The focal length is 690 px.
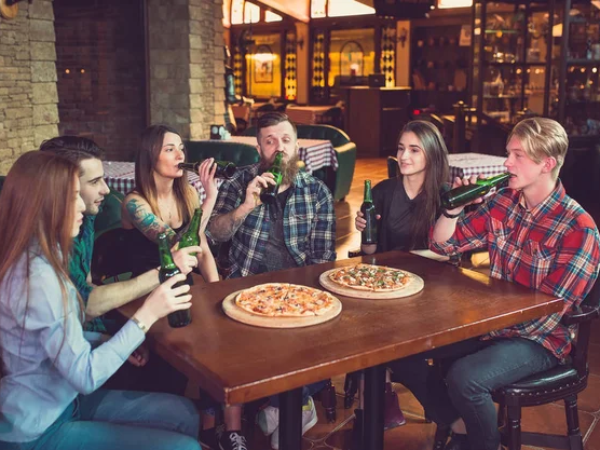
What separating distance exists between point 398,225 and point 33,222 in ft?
5.80

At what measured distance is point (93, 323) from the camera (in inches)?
93.7

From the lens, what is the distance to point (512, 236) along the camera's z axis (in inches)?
96.0

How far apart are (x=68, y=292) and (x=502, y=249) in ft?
4.94

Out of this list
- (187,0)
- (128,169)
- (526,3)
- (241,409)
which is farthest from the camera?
(526,3)

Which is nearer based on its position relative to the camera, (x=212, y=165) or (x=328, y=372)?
(x=328, y=372)

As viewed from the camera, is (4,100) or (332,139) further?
(332,139)

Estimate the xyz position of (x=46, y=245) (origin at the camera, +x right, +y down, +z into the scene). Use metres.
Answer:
(-0.62, 0.05, 1.68)

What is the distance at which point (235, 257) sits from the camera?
3.01m

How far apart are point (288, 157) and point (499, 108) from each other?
6.52 m

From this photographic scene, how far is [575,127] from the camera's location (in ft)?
27.2

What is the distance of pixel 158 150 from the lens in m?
2.98

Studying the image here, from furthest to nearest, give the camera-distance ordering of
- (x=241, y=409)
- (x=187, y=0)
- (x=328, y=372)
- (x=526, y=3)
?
(x=526, y=3) > (x=187, y=0) > (x=241, y=409) > (x=328, y=372)

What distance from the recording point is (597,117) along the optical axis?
8345mm

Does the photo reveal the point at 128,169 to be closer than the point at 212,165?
No

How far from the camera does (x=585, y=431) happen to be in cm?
281

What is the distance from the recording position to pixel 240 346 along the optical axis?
1723mm

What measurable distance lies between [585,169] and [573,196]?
0.35 m

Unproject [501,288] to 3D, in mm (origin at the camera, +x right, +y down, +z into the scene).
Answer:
(654, 207, 2248)

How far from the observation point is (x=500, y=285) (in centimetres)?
229

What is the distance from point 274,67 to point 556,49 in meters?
9.29

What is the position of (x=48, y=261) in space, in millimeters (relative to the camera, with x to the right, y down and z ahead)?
(-616, 90, 1678)

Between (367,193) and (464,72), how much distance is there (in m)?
11.2
